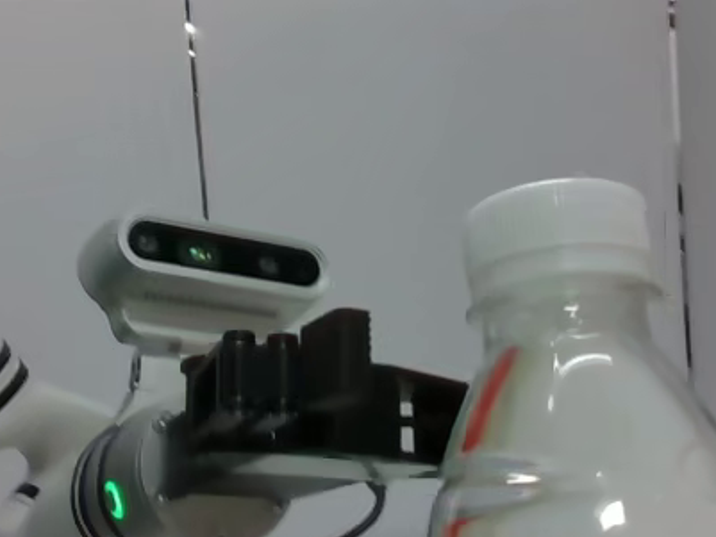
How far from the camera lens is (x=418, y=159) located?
879 mm

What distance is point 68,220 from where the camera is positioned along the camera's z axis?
0.82 metres

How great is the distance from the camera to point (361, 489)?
88.7 cm

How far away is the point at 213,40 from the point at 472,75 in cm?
21.0

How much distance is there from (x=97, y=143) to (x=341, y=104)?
193 millimetres

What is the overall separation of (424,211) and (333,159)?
0.09 meters

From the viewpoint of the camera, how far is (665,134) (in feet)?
3.03

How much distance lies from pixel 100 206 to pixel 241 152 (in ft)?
0.38

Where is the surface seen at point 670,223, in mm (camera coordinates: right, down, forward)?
(265, -38, 928)

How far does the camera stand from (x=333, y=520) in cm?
88.0

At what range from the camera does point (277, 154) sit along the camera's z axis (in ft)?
2.80

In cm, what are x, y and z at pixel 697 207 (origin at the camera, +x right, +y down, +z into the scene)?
(27.9, -5.0, 90.1)

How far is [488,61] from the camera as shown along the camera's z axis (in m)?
0.89

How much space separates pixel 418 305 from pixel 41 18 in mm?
366

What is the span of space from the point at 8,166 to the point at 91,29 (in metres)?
0.12

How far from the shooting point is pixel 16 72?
2.654 feet

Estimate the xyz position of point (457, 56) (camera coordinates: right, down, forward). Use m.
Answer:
(0.081, -0.171, 0.881)

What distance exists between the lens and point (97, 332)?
830mm
